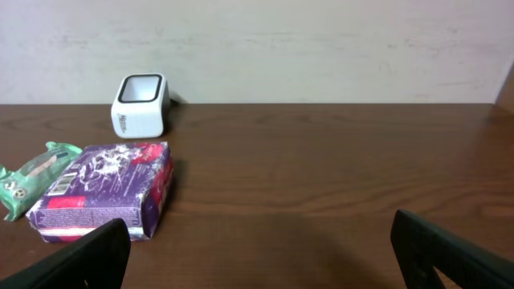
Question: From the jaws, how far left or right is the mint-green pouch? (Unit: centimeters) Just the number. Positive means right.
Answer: -28.3

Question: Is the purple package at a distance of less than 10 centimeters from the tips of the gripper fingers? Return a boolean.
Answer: False

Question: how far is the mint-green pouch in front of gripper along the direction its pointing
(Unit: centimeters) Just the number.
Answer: 19.5

